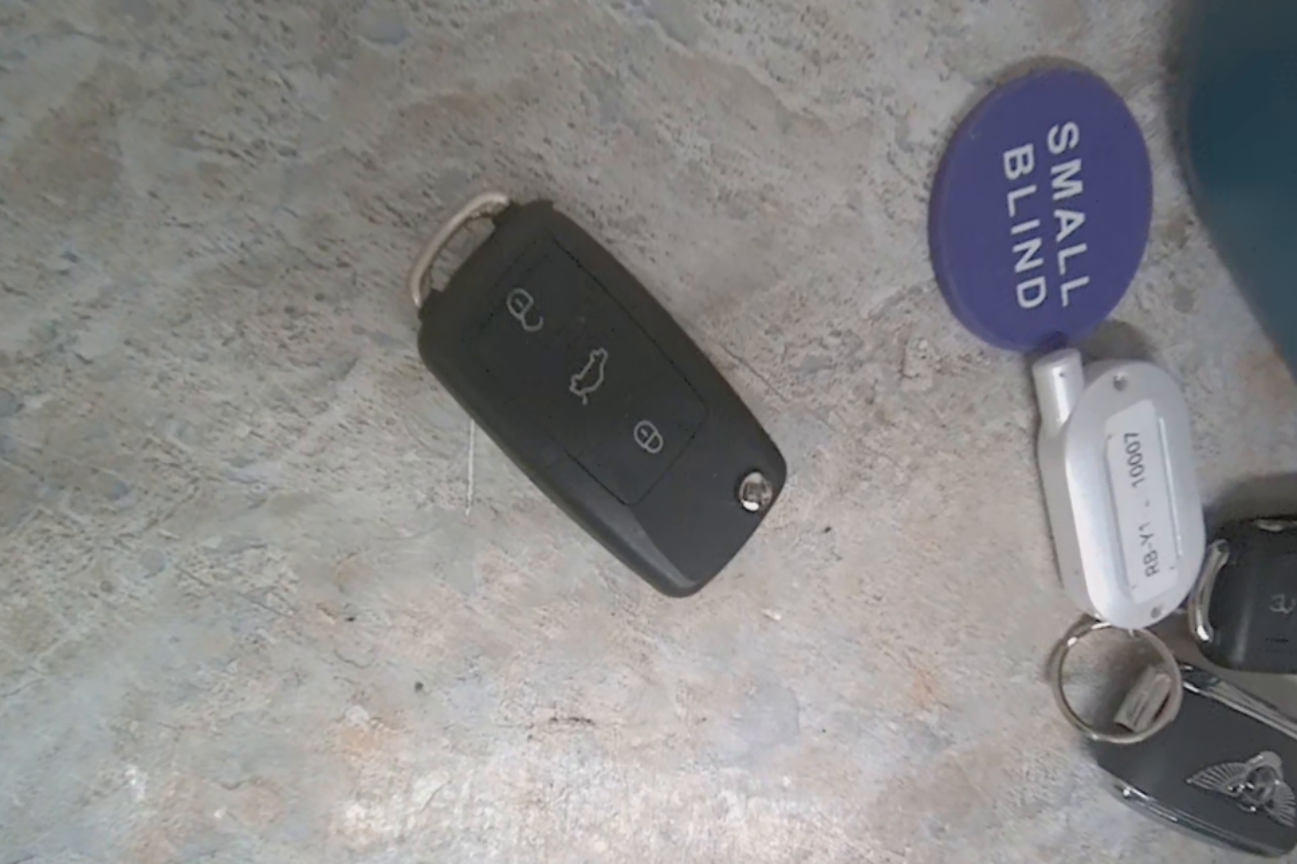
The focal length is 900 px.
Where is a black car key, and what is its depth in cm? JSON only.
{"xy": [549, 338], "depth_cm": 13.9}
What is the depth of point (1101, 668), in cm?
20.6
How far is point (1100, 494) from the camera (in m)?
0.180
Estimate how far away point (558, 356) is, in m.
0.139
